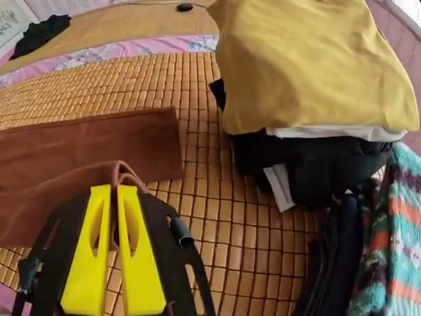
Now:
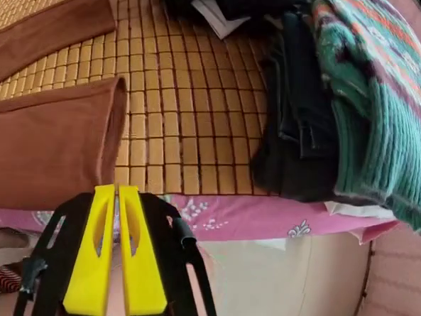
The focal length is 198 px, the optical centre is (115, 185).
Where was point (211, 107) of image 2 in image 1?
[252, 292]
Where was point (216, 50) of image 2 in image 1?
[273, 224]
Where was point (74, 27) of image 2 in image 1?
[141, 156]
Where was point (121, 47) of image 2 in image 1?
[185, 204]
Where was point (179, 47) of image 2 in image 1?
[240, 217]
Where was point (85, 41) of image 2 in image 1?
[150, 183]
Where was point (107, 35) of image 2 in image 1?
[173, 183]
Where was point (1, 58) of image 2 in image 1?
[62, 161]
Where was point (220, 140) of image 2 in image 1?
out of view
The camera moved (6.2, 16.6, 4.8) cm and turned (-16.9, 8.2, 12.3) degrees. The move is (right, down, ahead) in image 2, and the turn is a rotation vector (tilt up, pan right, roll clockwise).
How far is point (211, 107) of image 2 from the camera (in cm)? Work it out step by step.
Match in image 1: (252, 292)
Lens distortion: too large to triangulate
Depth by eye ≈ 27.4 cm
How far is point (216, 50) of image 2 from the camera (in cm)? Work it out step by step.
Match in image 1: (273, 224)
Lens distortion: too large to triangulate
Depth by eye ≈ 28.3 cm
